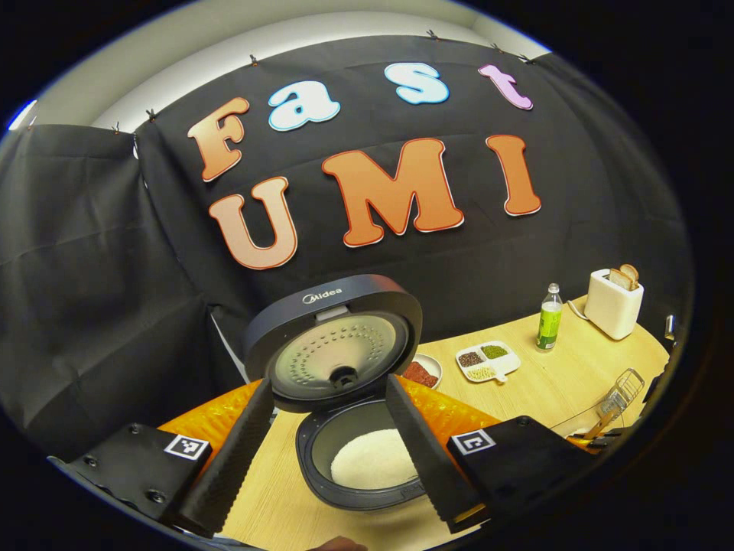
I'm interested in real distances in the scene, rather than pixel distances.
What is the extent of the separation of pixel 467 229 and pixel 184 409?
1.11 m

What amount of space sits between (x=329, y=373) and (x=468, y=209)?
1.974ft

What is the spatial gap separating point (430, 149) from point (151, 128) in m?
1.22

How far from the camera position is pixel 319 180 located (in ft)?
2.17

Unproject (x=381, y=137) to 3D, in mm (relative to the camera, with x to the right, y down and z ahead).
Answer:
(59, -443, 595)

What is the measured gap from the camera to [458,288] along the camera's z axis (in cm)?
72.1

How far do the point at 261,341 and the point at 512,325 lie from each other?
2.543ft

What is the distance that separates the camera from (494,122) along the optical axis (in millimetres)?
528

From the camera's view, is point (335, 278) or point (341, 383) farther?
point (335, 278)

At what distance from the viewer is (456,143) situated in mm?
574

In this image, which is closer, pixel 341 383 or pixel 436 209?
pixel 341 383

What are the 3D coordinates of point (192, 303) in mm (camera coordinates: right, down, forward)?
(-676, 127, 773)

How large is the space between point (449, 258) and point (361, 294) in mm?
530

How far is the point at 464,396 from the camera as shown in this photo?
46.7cm

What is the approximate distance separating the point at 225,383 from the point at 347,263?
0.76m

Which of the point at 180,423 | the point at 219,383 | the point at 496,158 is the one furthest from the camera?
the point at 219,383

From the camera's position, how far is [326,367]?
1.036 feet

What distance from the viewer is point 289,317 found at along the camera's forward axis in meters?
0.22

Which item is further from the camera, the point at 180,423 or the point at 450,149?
the point at 450,149

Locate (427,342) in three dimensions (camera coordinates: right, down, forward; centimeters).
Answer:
(21.6, 25.8, 79.9)

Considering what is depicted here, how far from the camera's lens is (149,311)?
547 millimetres

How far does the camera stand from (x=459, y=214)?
0.65 m

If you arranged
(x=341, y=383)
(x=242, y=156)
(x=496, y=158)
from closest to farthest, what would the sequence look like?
(x=341, y=383), (x=496, y=158), (x=242, y=156)
